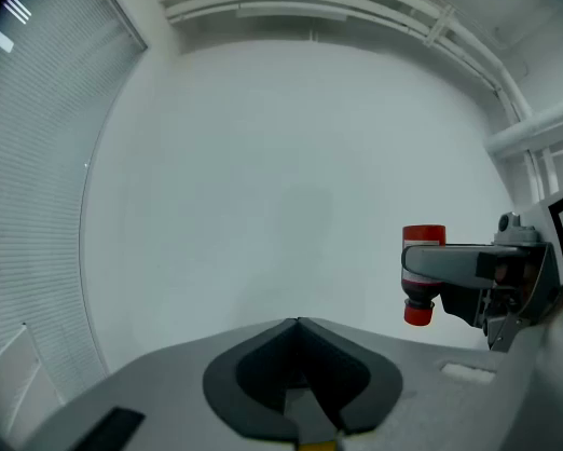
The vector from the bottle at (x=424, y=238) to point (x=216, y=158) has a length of 35 inches.
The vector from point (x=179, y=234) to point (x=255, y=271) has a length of 16 inches.
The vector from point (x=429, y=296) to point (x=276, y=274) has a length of 26 inches.
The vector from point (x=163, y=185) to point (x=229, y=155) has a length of 15 inches.
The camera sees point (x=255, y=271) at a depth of 28 inches.
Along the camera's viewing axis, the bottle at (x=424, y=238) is 5 inches out.
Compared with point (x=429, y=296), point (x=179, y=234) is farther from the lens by 25 inches.
